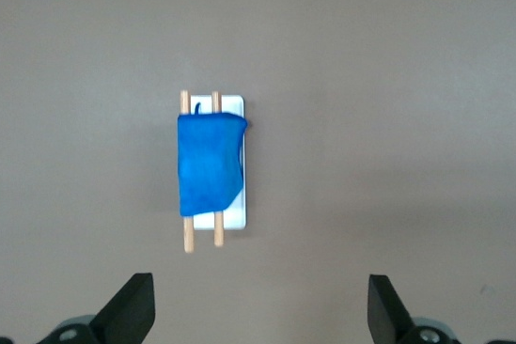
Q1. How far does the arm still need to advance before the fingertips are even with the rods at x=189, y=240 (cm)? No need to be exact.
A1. 38 centimeters

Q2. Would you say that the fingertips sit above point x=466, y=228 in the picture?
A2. no

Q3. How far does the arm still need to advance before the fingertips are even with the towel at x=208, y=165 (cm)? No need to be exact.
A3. 38 centimeters

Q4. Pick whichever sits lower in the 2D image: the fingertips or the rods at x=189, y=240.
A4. the fingertips

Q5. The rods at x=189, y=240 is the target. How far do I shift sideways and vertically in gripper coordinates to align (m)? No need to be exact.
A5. 0.13 meters to the left / 0.09 meters down

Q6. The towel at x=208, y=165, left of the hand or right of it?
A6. left

